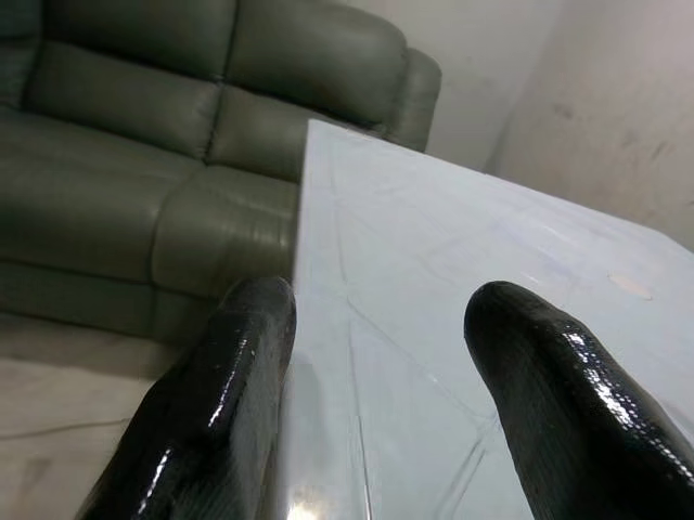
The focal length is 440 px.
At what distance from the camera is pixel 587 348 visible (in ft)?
0.228

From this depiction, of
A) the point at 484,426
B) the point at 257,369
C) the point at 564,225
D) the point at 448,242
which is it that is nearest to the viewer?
the point at 257,369

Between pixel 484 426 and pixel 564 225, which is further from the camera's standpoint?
pixel 564 225

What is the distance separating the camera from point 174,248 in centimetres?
84.7

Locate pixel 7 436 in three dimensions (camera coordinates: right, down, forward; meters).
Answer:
(-0.639, 0.330, 0.809)

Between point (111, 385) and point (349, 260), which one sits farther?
point (111, 385)

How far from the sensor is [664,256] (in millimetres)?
705

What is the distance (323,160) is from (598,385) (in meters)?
0.501

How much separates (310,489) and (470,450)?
7.8 cm

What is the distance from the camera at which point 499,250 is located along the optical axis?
1.508ft

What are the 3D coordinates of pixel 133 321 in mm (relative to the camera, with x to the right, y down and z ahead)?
(-478, 138, 959)

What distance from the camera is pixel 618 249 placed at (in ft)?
2.143

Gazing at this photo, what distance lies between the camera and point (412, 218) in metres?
0.458

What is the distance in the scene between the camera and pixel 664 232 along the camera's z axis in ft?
3.093

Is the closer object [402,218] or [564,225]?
[402,218]

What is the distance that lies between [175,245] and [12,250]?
1.011 ft

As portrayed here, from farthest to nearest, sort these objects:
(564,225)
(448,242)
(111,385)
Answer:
1. (111,385)
2. (564,225)
3. (448,242)

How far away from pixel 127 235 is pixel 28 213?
0.577ft

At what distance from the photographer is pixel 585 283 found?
461 mm

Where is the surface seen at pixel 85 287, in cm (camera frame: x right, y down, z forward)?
(-54.9, 6.0, 89.9)

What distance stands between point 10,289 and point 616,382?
111.5 cm

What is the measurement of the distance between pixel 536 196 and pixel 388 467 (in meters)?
0.706

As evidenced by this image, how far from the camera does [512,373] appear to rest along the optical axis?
0.081 meters
